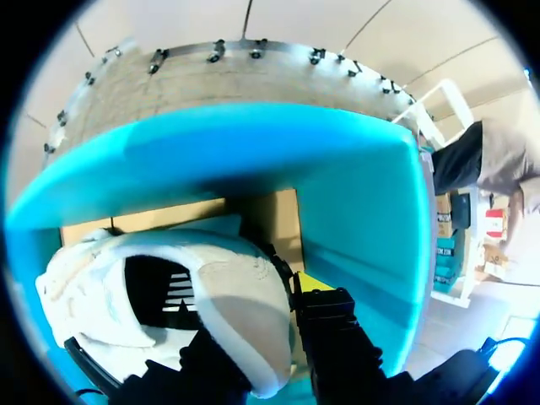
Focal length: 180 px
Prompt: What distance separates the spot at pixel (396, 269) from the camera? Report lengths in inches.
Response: 2.6

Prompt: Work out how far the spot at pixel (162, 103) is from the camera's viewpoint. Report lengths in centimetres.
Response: 81.1

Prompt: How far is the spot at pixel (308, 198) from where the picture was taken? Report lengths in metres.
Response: 0.154

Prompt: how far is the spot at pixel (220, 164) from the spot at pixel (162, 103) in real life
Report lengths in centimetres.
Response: 125.0

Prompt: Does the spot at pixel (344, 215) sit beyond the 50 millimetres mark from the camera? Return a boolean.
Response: True

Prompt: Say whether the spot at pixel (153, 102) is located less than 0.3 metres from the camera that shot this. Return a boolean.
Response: False

